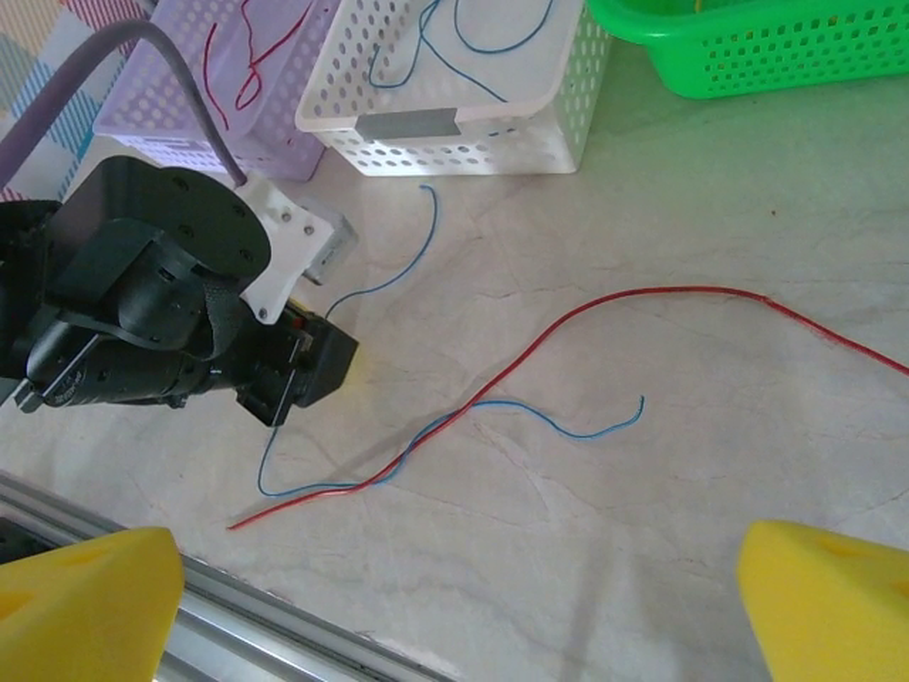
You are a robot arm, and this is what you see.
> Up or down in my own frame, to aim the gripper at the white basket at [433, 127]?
Up.
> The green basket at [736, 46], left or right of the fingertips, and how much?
14.8 centimeters to the right.
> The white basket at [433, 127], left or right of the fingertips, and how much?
1.2 centimeters to the left.
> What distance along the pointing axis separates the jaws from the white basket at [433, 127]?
31.2 centimeters.
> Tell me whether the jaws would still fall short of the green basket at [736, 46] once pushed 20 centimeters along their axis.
Yes.
